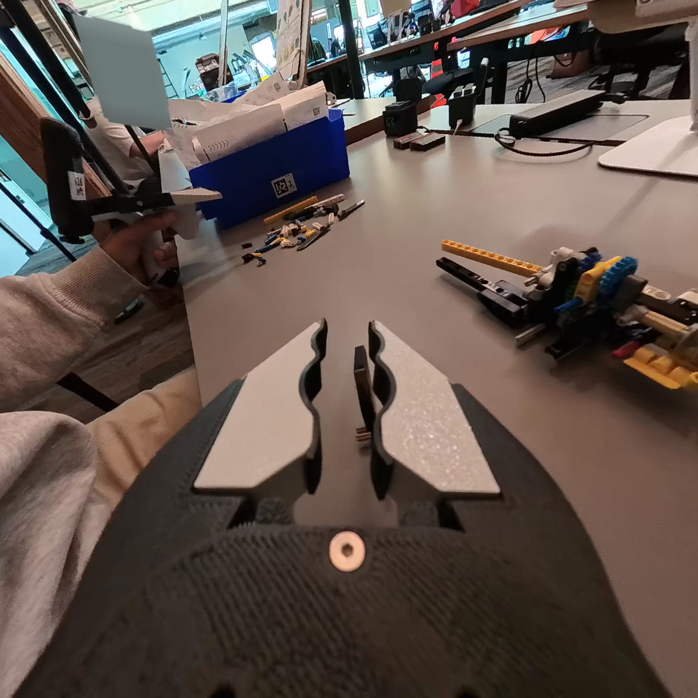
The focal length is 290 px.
What's the straight distance from pixel (x=505, y=51) over to pixel (x=302, y=429) in metres? Digits only.
2.501
I'm checking: pixel (x=414, y=413) further than 0.05 m from the camera?
yes
which one is more distant pixel (x=505, y=51) or pixel (x=352, y=364)
pixel (x=505, y=51)
So how far away from us is pixel (x=114, y=305) in this picture in metres? Digits only.
0.382
